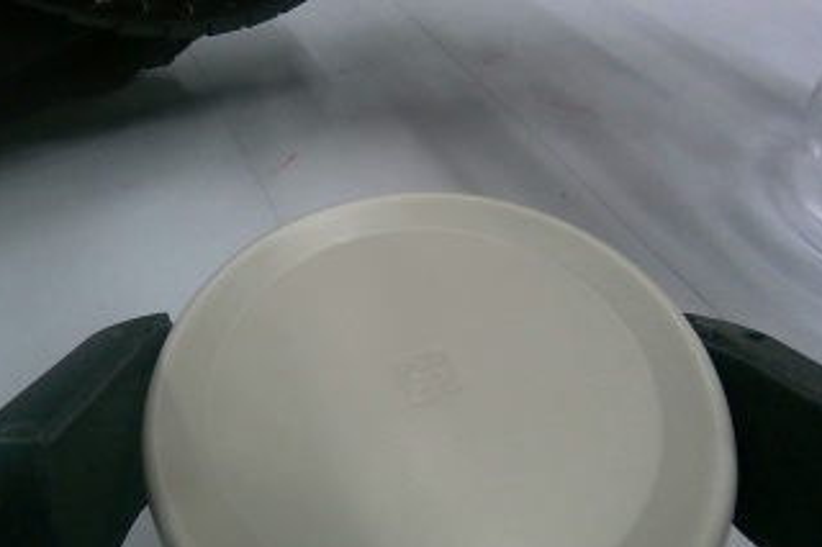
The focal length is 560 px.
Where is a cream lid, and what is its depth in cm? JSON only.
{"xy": [435, 412], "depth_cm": 7.6}
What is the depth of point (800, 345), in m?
0.140
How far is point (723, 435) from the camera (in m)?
0.071
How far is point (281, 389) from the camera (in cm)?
7.8
